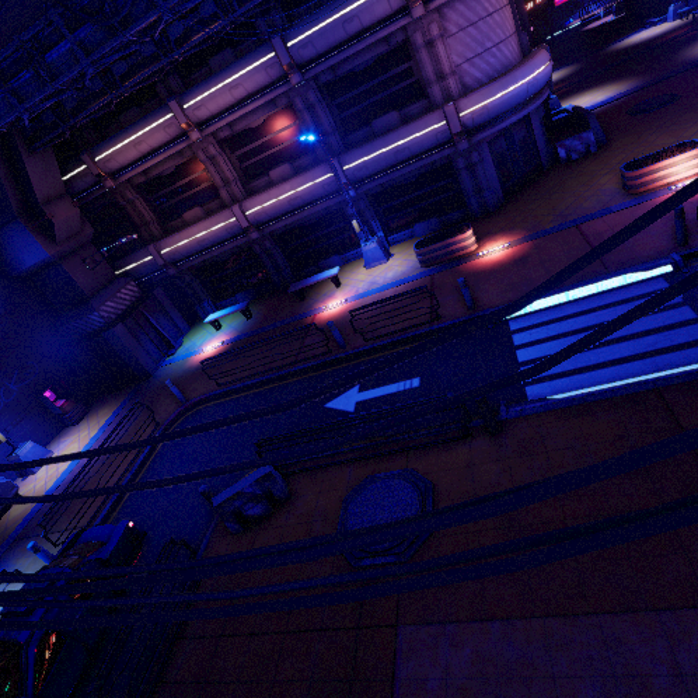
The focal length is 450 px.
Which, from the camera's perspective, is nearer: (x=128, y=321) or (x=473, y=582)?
(x=473, y=582)

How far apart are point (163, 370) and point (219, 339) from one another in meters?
2.93

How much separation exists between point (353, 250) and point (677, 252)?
1305 cm

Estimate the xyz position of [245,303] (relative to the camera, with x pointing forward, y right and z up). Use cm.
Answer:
(2097, -482, 220)

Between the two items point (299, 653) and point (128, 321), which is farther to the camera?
point (128, 321)

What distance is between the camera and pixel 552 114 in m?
24.9

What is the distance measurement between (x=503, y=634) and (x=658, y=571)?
2264 millimetres

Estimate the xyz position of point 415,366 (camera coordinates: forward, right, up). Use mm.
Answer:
(12718, 1888, -456)

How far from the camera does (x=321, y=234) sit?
2103 centimetres

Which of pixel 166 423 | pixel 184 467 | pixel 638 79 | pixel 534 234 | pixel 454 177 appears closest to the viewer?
pixel 184 467

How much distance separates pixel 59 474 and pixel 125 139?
13.6 m

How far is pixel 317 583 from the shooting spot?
1.97 meters

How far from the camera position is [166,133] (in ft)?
59.7

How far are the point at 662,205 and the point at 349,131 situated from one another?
62.6 feet

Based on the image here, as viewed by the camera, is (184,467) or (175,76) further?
(175,76)

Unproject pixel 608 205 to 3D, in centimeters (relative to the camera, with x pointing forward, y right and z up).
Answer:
(1459, 868, 483)

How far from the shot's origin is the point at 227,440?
14.1 m

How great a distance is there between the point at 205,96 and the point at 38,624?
62.2 ft

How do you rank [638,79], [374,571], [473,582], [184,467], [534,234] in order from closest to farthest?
[374,571]
[473,582]
[184,467]
[534,234]
[638,79]

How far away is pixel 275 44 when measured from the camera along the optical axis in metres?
15.5

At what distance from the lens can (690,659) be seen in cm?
543

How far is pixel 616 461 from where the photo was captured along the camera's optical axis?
1.06 m

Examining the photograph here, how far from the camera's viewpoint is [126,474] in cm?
1481
